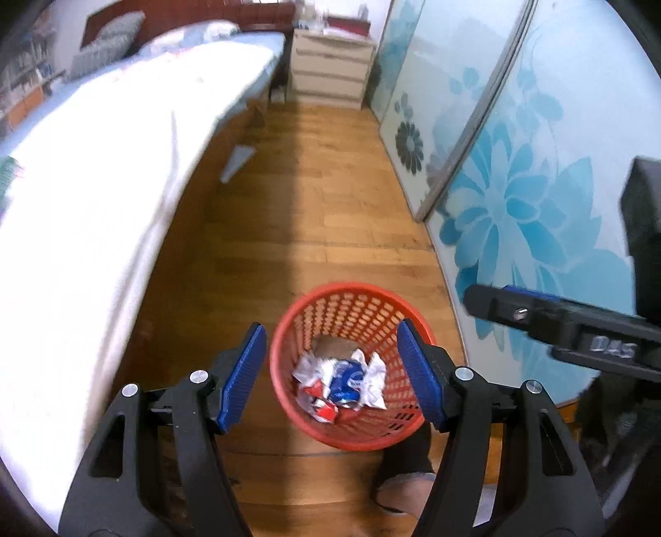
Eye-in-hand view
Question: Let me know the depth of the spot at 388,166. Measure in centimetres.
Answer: Looks like 113.7 cm.

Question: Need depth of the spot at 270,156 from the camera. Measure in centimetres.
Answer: That's 101.6 cm.

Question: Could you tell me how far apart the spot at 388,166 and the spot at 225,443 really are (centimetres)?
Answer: About 123.5 cm apart.

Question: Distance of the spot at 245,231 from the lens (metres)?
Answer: 0.772 m, roughly.

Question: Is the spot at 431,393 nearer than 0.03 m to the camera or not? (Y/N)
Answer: N

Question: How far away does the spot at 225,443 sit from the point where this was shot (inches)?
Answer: It's about 17.3 in away.

